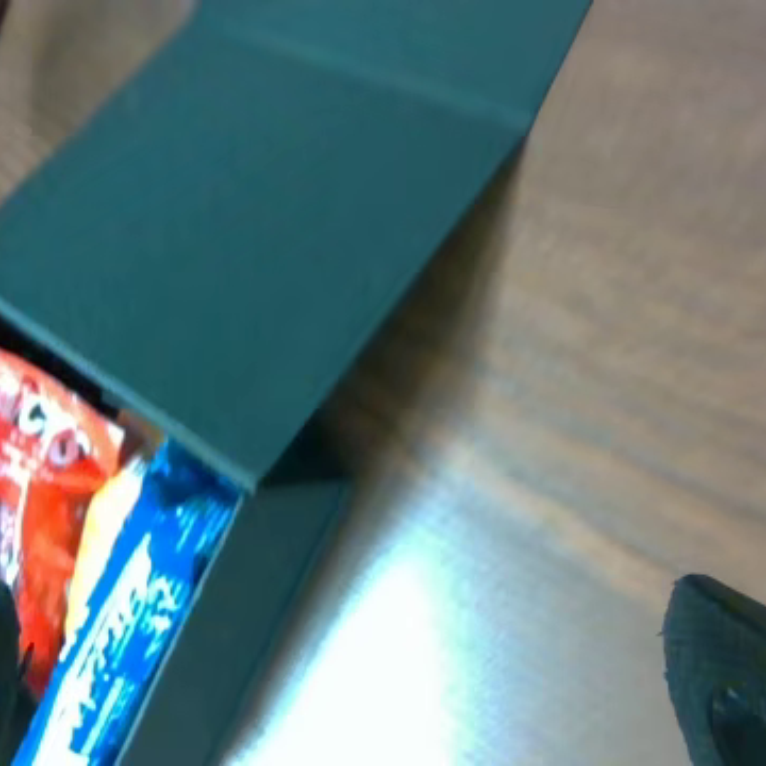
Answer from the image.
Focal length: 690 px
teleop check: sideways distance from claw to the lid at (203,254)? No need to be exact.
Left by 0.05 meters
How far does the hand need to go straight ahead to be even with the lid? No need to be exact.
0.21 meters
